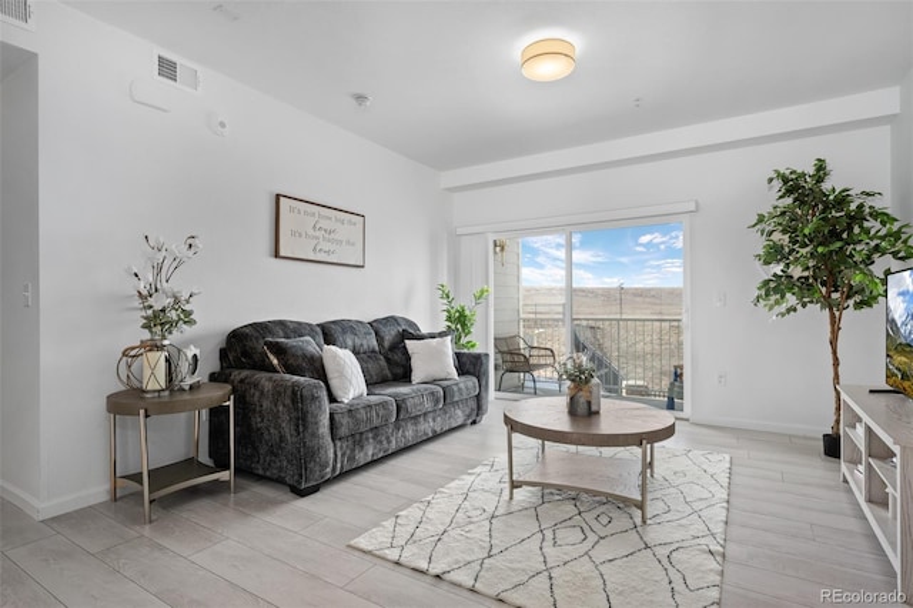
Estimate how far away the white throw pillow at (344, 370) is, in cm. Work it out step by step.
Opposite edges: (329, 345), (348, 403)
Physical span ≈ 38.8 cm
Span in pixels = √((348 - 329)² + (403 - 345)²) = 61 px
Focal length ≈ 490 px
Depth = focal length × physical span / span in pixels = 490 × 38.8 / 61 = 311.7 cm
